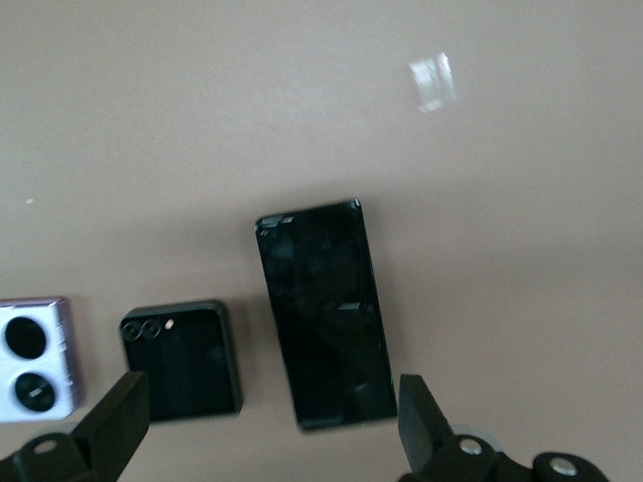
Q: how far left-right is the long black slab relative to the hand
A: Roughly 2.6 centimeters to the right for the long black slab.
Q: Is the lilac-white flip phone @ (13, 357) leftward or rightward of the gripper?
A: Left, I think.
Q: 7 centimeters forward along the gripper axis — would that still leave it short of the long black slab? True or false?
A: true
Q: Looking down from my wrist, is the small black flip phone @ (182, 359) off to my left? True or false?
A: true
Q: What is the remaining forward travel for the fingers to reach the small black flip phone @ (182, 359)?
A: 12.3 centimeters or so.
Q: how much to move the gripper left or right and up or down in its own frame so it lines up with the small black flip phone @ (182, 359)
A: The alignment correction needed for the small black flip phone @ (182, 359) in the end effector's frame is 7.2 centimeters to the left and 4.2 centimeters down.
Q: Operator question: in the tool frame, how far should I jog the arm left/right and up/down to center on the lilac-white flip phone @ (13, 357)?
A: The in-plane displacement from the gripper axis to the lilac-white flip phone @ (13, 357) amounts to 18.8 centimeters to the left and 4.1 centimeters down.
